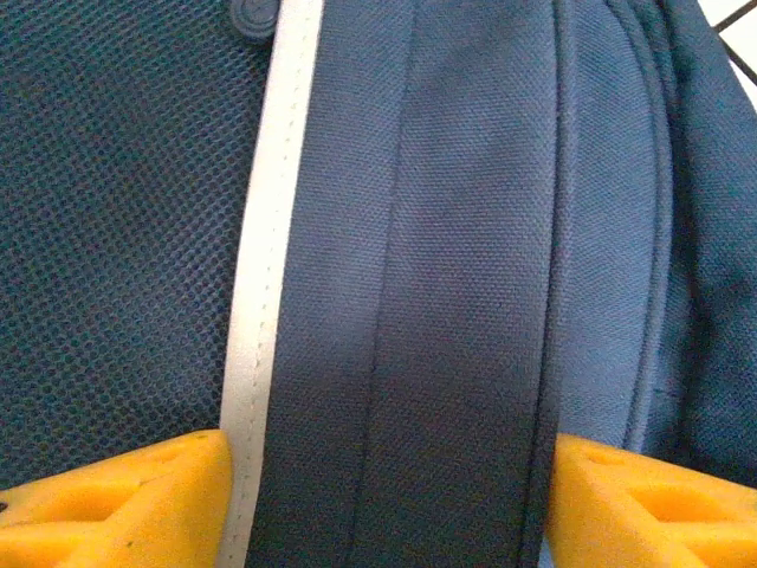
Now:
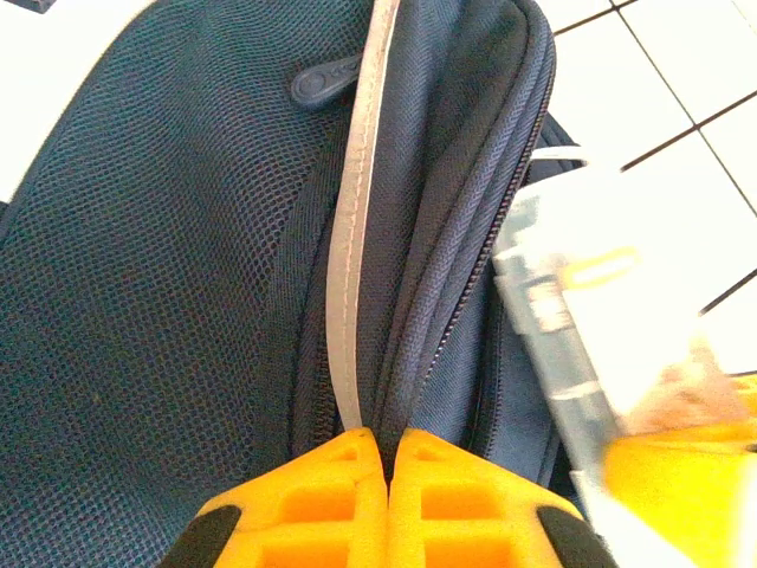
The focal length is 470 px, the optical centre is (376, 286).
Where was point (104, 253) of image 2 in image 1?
out of view
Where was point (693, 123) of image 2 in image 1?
out of view
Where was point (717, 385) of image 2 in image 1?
out of view
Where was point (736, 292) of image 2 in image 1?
out of view
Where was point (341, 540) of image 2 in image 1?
on the gripper
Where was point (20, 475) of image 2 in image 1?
out of view
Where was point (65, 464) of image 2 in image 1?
out of view
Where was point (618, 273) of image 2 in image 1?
out of view
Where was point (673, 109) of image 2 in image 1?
out of view
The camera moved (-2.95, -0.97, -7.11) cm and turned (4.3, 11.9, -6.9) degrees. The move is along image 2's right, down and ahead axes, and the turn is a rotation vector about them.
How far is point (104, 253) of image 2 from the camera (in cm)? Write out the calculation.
Match in image 1: out of view, so can't triangulate
Depth ≈ 14.0 cm
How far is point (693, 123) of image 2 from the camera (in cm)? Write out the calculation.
Match in image 1: out of view, so can't triangulate
Depth ≈ 31.6 cm
